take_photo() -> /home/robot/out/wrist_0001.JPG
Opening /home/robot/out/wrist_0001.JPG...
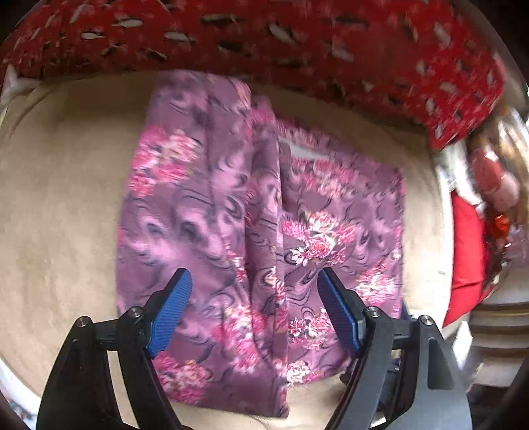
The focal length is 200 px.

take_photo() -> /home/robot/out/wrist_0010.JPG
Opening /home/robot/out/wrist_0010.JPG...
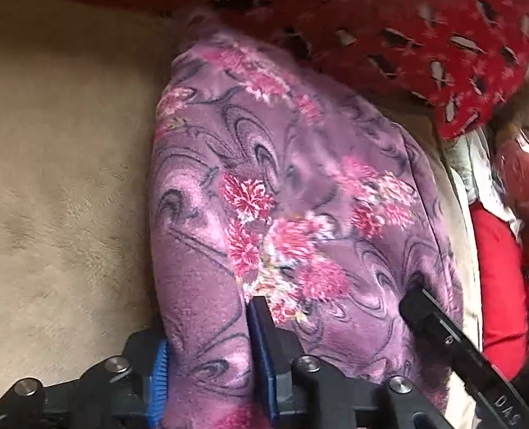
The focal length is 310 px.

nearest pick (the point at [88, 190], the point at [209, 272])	The point at [209, 272]
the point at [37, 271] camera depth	4.8 inches
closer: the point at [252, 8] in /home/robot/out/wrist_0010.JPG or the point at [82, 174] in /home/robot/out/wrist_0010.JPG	The point at [82, 174] in /home/robot/out/wrist_0010.JPG
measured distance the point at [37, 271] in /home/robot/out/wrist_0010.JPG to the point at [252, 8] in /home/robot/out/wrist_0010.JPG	10.4 inches
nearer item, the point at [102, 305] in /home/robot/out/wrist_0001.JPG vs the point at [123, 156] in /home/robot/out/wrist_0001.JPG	The point at [102, 305] in /home/robot/out/wrist_0001.JPG
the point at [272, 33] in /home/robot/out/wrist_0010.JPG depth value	10.2 inches
